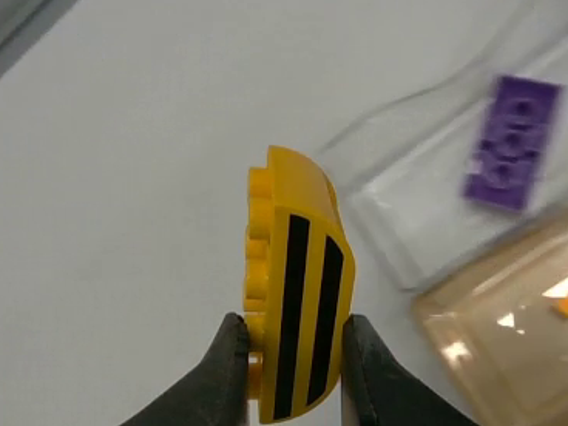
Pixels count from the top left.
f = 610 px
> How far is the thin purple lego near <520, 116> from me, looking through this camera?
28.7 centimetres
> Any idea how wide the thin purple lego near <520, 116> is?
2.9 centimetres
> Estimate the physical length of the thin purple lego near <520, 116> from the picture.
6.2 centimetres
